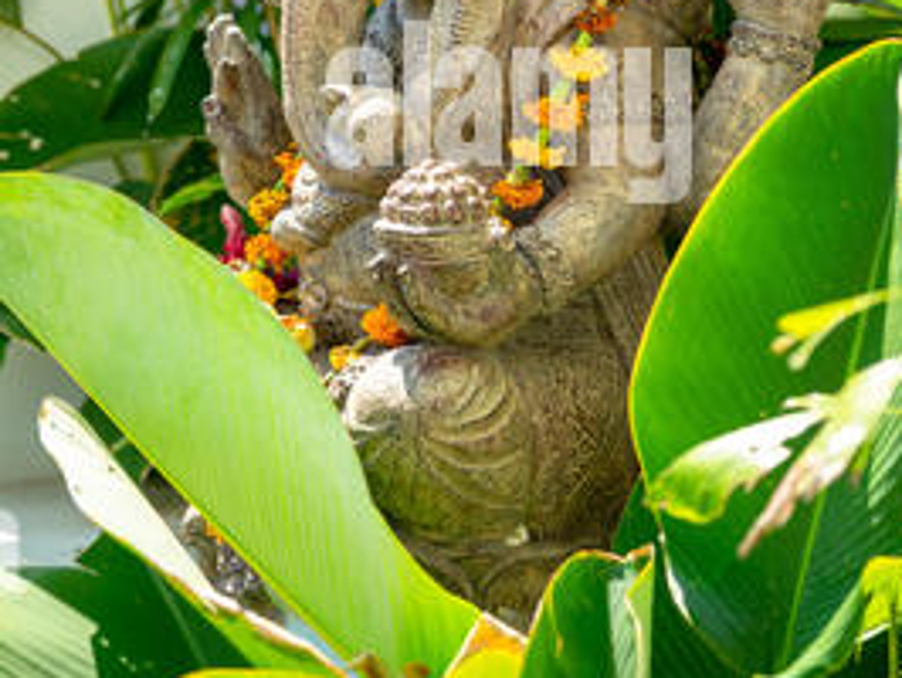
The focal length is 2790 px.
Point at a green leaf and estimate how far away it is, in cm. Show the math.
Position in the image: (734, 364)
Endpoints: (740, 662), (835, 66)
Size in the image = sqrt((835 - 740)^2 + (662 - 66)^2) = 604 px
True size: about 39.9 cm
Distance = focal length * true size / size in the image = 2790 * 39.9 / 604 = 184.3 cm
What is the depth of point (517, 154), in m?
2.199
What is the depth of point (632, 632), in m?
1.763
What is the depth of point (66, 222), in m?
1.945
